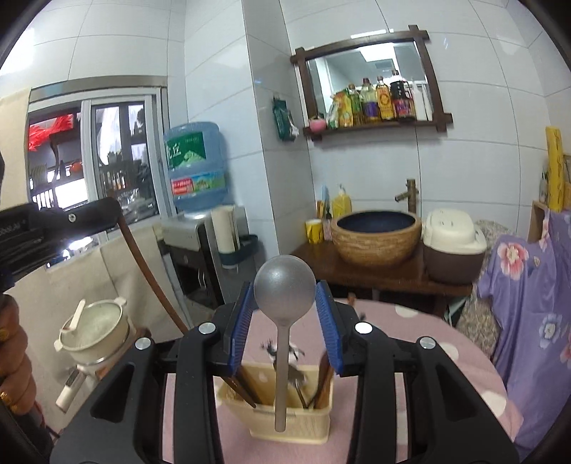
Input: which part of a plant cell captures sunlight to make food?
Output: the chloroplast
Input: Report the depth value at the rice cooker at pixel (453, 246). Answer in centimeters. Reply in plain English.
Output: From the lens, the rice cooker at pixel (453, 246) is about 49.6 centimetres away.
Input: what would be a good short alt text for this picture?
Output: kitchen corner with utensils in a cream container
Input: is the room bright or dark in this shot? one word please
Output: bright
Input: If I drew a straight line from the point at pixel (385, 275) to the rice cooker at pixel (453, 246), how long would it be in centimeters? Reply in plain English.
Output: Between the point at pixel (385, 275) and the rice cooker at pixel (453, 246), the distance is 27.2 centimetres.
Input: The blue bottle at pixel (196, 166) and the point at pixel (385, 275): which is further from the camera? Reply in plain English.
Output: Between the point at pixel (385, 275) and the blue bottle at pixel (196, 166), the one that lies farther from the camera is the blue bottle.
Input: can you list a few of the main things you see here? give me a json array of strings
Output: ["cream container", "round blue utensil", "dark stick", "water jug", "mirror", "bottles", "wooden basin", "table"]
